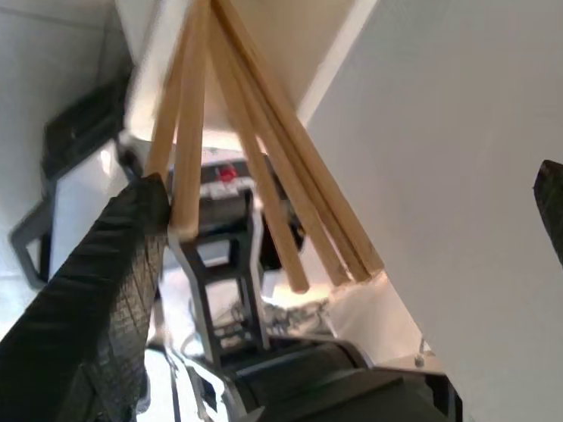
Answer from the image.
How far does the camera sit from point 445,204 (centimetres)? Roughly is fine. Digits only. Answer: 19
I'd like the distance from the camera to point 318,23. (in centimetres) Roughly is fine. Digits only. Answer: 21
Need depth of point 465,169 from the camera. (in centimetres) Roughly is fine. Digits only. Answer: 19
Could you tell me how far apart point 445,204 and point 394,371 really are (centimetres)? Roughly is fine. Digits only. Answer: 36
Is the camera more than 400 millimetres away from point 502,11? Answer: nope
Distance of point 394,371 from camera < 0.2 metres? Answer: nope
